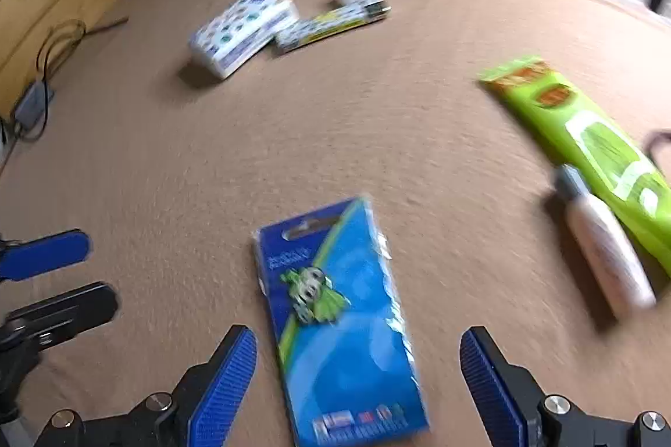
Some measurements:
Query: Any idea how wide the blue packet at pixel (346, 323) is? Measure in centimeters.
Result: ~5.9 cm
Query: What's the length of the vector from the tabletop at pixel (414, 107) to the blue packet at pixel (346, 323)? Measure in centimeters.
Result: ~12.5 cm
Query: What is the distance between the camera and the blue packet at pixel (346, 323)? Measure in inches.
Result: ~6.0 in
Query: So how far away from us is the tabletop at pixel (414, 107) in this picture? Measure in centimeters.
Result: ~19.6 cm
